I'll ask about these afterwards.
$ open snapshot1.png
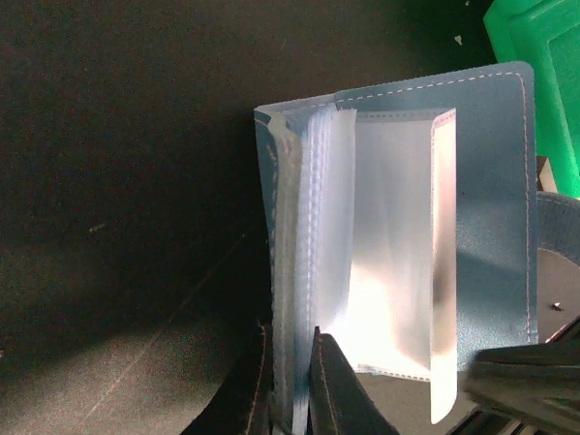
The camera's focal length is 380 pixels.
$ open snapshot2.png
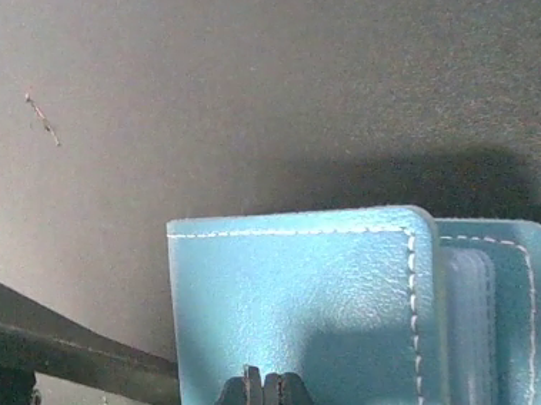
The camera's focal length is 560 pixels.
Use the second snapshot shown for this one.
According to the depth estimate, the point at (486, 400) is 8 centimetres from the camera.
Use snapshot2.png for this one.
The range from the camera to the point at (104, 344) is 14 centimetres.
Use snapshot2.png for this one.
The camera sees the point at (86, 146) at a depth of 20 centimetres.
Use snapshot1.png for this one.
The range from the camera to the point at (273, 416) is 9 centimetres.
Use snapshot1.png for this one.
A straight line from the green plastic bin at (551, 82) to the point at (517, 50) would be 2 centimetres long.
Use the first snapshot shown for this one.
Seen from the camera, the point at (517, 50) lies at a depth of 16 centimetres.
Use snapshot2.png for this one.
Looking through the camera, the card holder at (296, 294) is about 10 centimetres away.
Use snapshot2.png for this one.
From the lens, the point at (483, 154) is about 9 centimetres away.
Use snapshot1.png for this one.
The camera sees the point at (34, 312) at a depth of 9 centimetres.
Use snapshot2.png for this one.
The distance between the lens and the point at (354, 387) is 9 centimetres.
